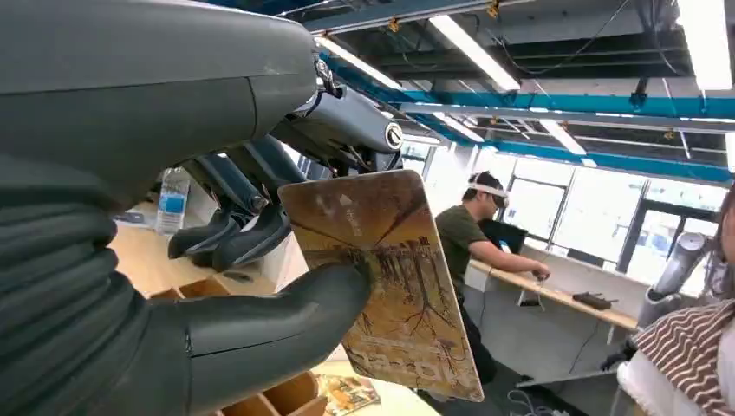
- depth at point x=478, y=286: 2315 mm.
